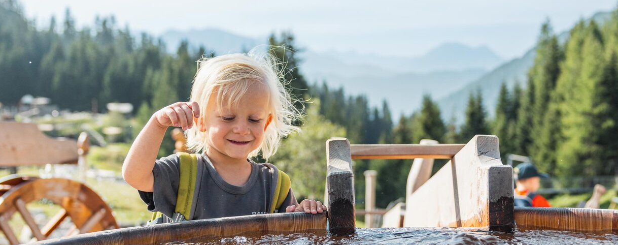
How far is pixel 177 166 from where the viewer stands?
338 cm

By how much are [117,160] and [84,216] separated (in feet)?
220

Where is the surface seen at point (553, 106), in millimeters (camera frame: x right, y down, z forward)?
(24631, -1609, 64821)

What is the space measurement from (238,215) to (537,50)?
8007cm

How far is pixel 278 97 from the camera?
3.64m

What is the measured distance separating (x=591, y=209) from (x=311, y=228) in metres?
1.24

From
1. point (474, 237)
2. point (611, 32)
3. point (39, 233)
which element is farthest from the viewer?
point (611, 32)

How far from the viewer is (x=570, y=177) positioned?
61.4 m

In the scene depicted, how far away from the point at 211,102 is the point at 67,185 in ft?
14.5

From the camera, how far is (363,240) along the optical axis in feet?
8.50

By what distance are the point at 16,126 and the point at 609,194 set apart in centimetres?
5729

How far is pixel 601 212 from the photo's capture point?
2.78m

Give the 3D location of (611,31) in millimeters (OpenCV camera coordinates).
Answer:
(33524, -10106, 71352)

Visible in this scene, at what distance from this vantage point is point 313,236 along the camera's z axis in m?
2.70

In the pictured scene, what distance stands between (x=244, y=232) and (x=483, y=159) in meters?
1.17

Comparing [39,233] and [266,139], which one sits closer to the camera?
[266,139]

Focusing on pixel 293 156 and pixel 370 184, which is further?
pixel 293 156

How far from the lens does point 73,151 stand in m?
8.21

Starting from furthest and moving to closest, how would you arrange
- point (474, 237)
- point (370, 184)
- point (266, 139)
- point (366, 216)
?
point (366, 216) → point (370, 184) → point (266, 139) → point (474, 237)

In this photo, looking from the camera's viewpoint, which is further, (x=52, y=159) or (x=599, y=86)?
(x=599, y=86)

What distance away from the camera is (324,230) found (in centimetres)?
286

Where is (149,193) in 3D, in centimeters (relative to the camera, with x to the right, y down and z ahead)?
(-82, 36, 332)

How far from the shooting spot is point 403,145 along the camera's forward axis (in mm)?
4238
